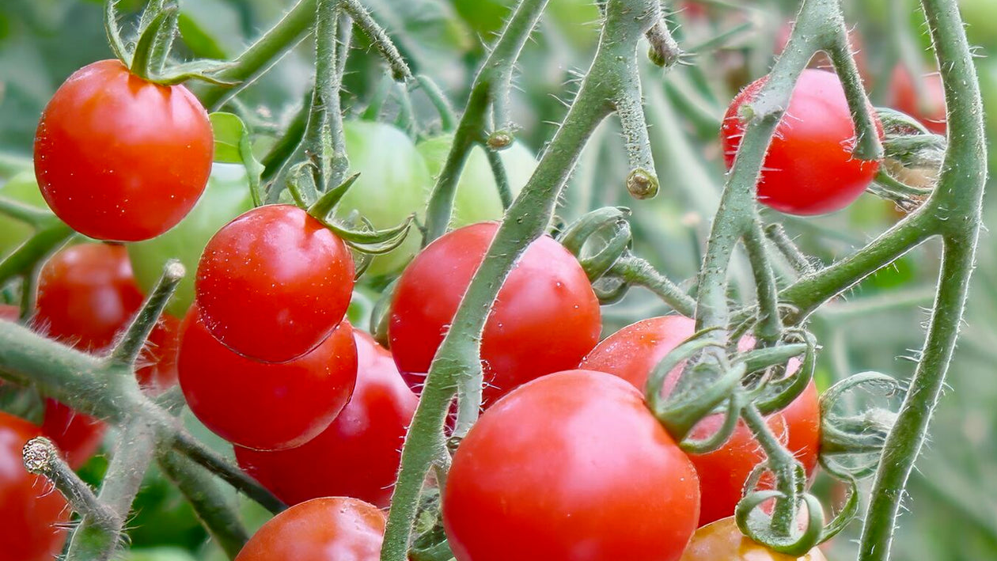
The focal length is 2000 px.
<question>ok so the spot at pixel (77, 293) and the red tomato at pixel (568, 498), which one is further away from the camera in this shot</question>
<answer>spot at pixel (77, 293)</answer>
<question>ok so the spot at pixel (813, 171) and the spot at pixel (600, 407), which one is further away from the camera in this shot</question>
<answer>spot at pixel (813, 171)</answer>
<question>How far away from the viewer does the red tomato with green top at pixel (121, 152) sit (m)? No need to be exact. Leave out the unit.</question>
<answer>0.28</answer>
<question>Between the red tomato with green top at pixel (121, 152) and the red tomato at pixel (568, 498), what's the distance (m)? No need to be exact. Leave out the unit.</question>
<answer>0.09</answer>
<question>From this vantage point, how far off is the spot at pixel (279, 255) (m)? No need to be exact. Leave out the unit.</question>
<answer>0.27</answer>
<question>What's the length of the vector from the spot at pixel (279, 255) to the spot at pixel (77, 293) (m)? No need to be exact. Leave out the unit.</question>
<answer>0.09</answer>
